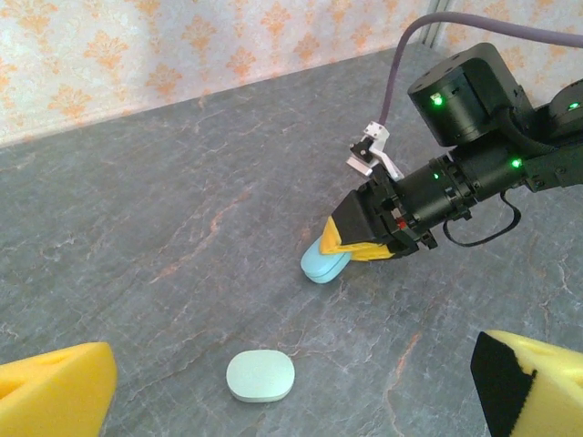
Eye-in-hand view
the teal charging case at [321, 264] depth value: 380 mm.
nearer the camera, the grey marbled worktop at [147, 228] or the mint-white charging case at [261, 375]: The mint-white charging case.
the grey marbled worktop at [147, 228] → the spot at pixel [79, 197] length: 109 mm.
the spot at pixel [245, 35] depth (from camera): 612 mm.
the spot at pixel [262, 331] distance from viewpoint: 358 mm.
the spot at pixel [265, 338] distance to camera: 354 mm.
